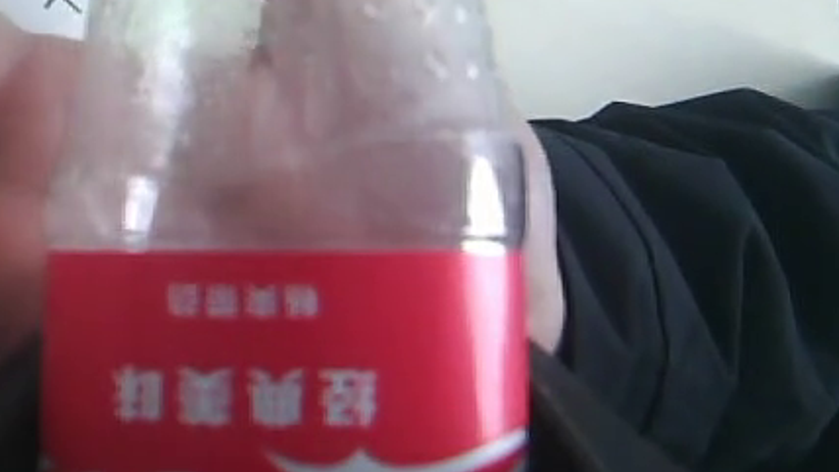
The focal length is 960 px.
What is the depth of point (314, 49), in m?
0.10
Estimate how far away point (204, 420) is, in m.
0.08
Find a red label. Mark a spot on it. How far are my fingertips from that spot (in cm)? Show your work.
Where the fingertips would meet: at (295, 403), depth ~ 12.0 cm
Red label: at (283, 435), depth ~ 8.1 cm
Forward = object depth - fingertip depth = 8.1 - 12.0 = -3.9 cm
Right of the fingertips ~ -0.2 cm
Down from the fingertips ~ -0.8 cm
Straight-line distance = sqrt(forward**2 + right**2 + down**2) = sqrt((-3.9)**2 + (-0.2)**2 + (-0.8)**2) = 4.0 cm
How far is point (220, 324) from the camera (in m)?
0.08
